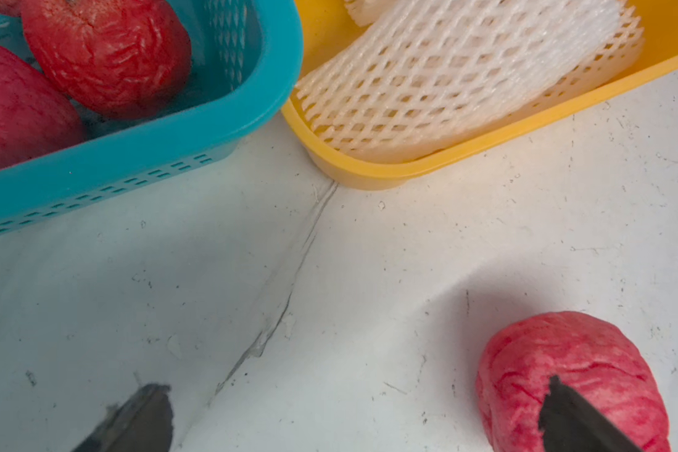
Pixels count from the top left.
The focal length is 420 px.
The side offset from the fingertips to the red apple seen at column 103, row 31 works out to 11.2 cm left.
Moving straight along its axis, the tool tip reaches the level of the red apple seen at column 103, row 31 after 12.4 cm.
